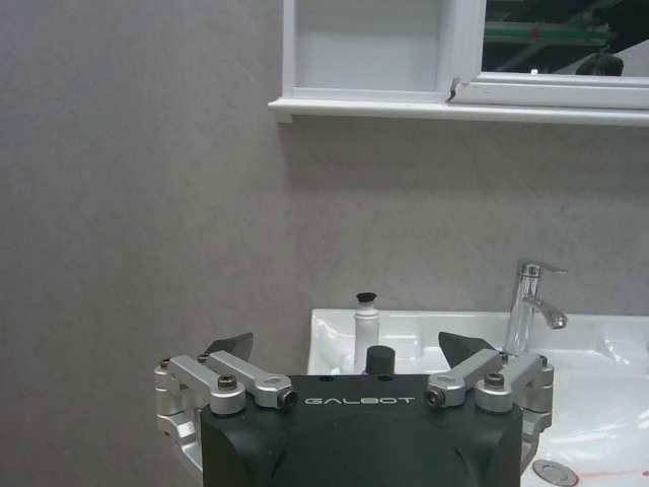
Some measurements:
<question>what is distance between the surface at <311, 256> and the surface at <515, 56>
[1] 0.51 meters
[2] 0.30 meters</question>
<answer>1</answer>
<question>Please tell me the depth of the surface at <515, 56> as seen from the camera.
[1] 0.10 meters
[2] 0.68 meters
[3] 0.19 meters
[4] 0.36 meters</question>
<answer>2</answer>
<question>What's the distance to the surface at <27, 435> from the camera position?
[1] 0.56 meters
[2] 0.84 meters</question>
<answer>2</answer>
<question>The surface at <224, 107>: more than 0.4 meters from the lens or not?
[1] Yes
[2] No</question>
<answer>1</answer>
